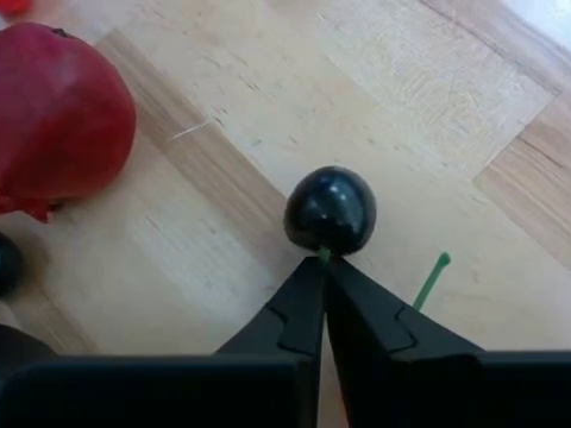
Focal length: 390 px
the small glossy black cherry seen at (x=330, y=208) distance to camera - 10.1 centimeters
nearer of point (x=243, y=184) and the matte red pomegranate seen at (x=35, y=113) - the matte red pomegranate seen at (x=35, y=113)
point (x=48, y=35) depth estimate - 10.0 centimeters
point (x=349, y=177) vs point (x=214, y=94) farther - point (x=214, y=94)
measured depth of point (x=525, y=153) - 11.4 centimeters
